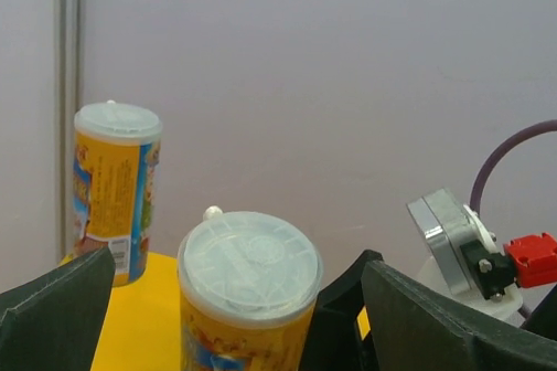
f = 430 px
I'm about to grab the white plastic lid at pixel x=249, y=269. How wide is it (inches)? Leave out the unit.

2.5

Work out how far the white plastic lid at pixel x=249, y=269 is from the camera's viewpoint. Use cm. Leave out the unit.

18.8

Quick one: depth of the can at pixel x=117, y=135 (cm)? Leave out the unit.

31.0

